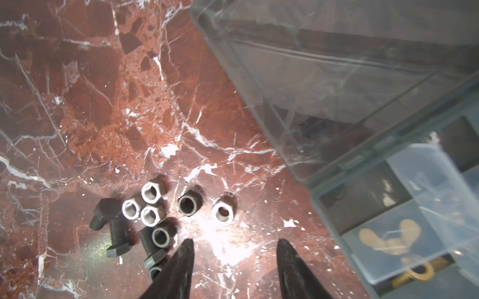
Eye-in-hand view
(1) If a cloth is pulled across the picture starting from the right edge, which gets covered first: the black nut at column 190, row 200 or the black screw at column 107, row 210?
Solution: the black nut
(2) Which side of the black screw at column 107, row 210 needs a block so the black nut at column 190, row 200 can't slide sideways into it, right or left, from the camera's view?
Solution: right
